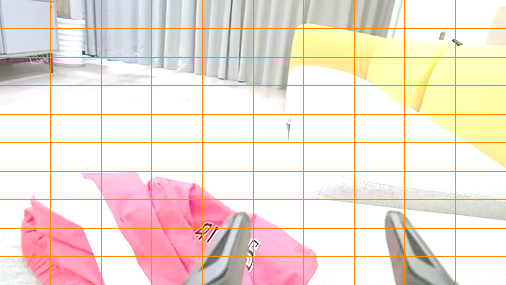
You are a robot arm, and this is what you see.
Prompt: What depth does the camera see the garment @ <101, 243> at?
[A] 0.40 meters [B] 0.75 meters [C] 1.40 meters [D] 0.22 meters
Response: [D]

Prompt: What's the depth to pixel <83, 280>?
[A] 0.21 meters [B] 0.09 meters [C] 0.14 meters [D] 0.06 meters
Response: [A]

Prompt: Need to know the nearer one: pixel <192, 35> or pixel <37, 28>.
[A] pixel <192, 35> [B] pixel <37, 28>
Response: [B]

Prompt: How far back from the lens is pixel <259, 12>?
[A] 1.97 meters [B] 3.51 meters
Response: [B]

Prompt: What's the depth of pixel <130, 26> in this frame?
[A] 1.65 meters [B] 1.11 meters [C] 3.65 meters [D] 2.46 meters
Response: [C]

